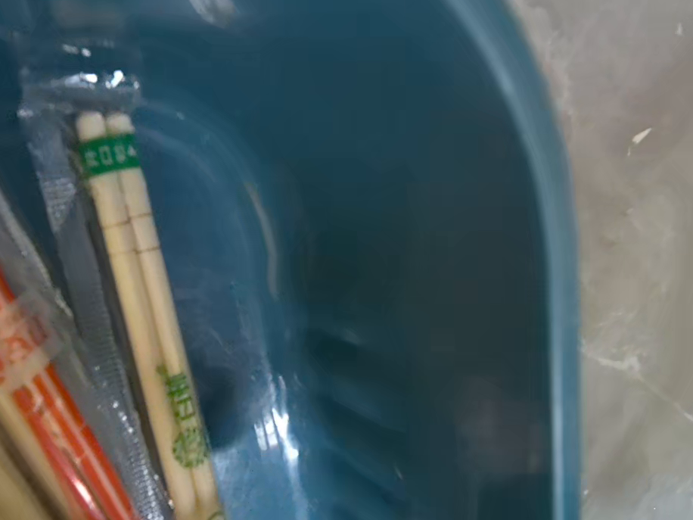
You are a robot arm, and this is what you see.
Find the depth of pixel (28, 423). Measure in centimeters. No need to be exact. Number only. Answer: 7
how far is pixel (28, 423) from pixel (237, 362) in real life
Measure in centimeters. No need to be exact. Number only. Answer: 5
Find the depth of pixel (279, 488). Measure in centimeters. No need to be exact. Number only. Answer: 13
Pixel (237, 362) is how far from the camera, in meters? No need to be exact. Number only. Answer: 0.11
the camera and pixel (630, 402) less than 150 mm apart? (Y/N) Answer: N
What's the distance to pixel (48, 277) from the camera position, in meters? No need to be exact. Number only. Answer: 0.08
